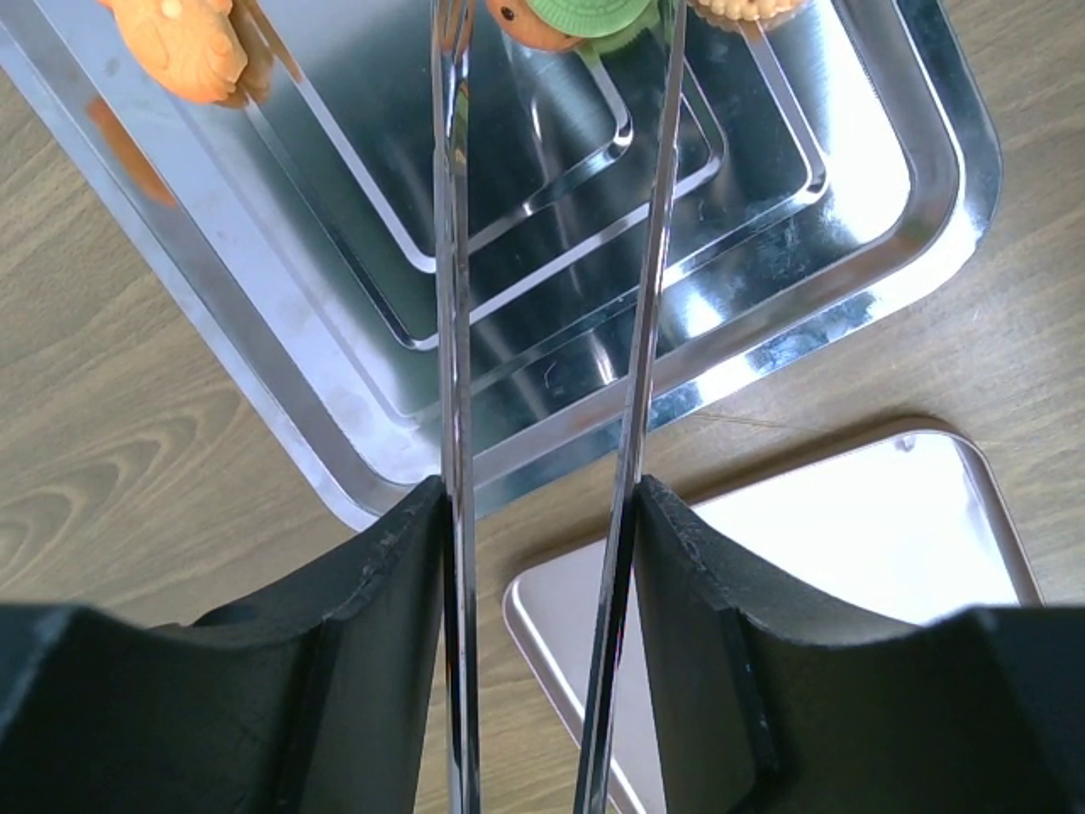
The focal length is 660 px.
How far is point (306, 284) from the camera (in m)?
0.25
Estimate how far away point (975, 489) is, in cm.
23.2
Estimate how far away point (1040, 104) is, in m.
0.19
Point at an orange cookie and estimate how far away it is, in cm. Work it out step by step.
Location: (182, 41)
Edges: (131, 51), (244, 51)
Size in the image = 244 - 131 = 113 px
True size ≈ 3.4 cm
Depth = focal length * true size / size in the image = 660 * 3.4 / 113 = 19.9 cm
